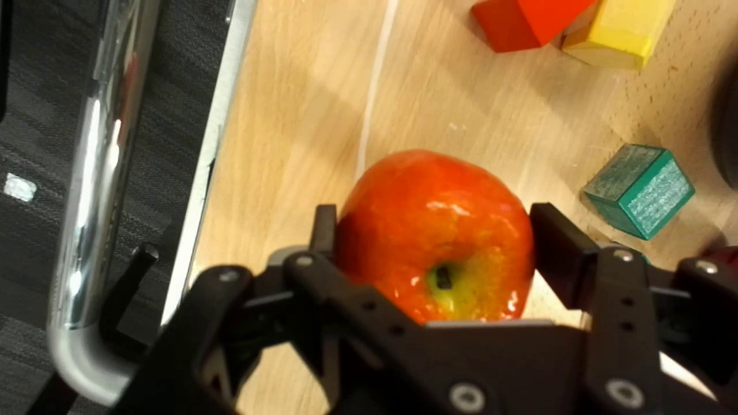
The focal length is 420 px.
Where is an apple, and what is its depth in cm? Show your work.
Pixel: (434, 231)
Edges: (342, 209), (532, 272)
Apparent size = √((532 - 342)² + (272 - 209)²) = 200 px
Actual size ≈ 6.9 cm
Depth = focal length · actual size / apparent size = 420 · 6.9 / 200 = 14.5 cm
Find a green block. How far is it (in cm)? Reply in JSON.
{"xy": [639, 191], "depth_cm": 23.0}
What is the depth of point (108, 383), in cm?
21.0
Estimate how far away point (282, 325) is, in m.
0.112
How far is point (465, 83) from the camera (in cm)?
21.4
